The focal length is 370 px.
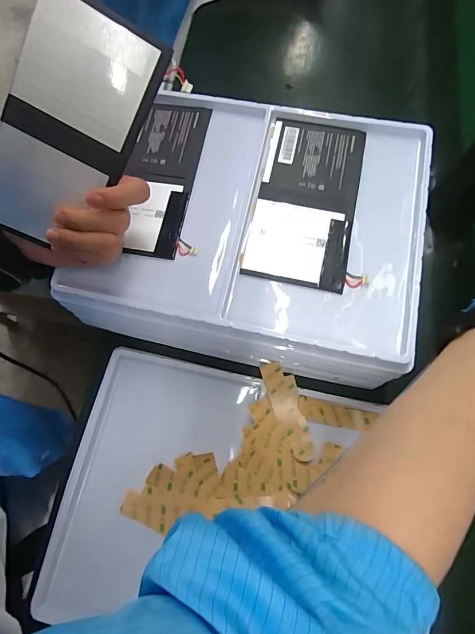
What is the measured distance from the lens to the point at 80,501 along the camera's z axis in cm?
35.9

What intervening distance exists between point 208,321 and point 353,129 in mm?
245

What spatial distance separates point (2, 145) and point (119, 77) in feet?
0.33

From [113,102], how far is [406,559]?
1.064ft

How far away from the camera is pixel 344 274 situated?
13.15 inches

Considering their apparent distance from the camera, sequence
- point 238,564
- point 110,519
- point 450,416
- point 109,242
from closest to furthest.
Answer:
point 238,564 → point 450,416 → point 109,242 → point 110,519

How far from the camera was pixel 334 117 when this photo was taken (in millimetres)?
371

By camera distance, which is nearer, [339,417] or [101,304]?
[101,304]

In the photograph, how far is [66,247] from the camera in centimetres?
28.7

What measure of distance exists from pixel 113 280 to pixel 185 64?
0.53m

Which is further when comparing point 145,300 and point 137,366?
point 137,366

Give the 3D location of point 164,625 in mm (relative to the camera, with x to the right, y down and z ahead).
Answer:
(-29, 122, 150)

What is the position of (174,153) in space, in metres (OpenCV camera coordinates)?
(-0.064, -0.165, 0.368)

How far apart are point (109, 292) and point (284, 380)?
18.7 centimetres

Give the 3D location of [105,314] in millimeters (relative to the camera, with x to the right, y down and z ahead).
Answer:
(-126, -2, 344)

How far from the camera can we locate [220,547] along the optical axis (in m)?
0.17

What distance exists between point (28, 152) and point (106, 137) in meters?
0.06

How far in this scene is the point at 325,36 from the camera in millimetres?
626

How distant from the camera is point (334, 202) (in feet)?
1.15

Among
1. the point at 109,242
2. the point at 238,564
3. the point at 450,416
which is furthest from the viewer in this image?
the point at 109,242

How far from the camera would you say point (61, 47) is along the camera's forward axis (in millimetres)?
243

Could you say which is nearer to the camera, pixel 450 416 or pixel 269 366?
pixel 450 416

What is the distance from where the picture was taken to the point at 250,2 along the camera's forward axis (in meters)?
0.59
